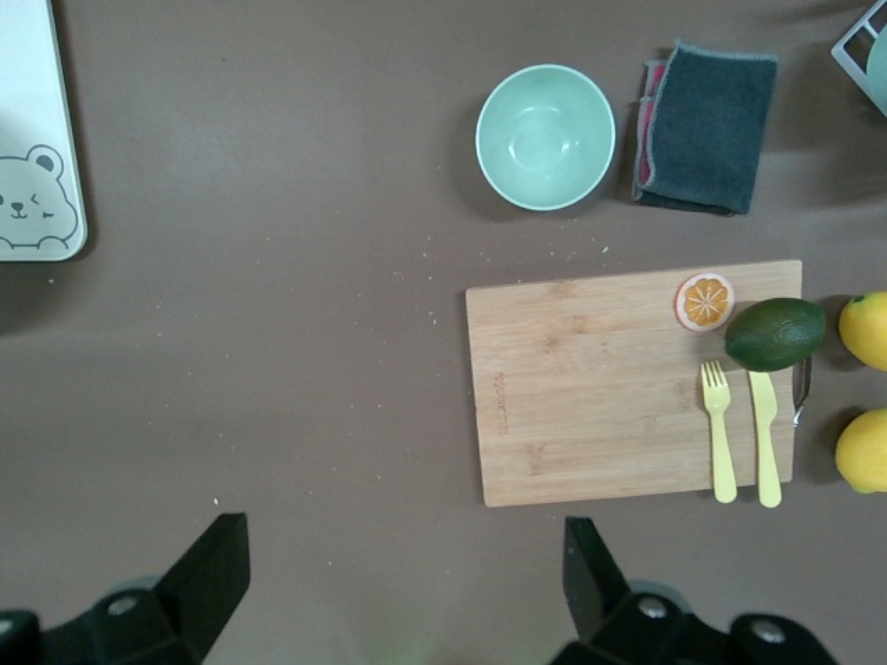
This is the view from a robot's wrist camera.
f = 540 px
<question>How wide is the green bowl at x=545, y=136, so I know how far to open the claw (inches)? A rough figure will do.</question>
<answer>About 5 in.</answer>
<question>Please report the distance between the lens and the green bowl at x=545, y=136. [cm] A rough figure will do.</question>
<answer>49 cm.</answer>
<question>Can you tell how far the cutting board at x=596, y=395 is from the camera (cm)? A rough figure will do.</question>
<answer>About 55 cm.</answer>
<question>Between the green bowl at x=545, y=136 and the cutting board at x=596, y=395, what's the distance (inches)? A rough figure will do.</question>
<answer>Straight line: 10 in.</answer>
